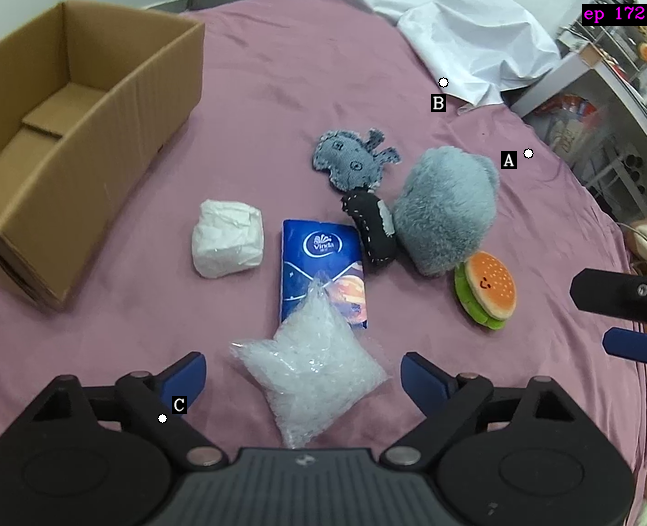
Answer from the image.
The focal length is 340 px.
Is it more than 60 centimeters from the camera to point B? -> no
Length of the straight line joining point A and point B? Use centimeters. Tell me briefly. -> Somewhere around 17 centimeters.
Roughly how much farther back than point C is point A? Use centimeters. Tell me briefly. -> The gap is 37 centimeters.
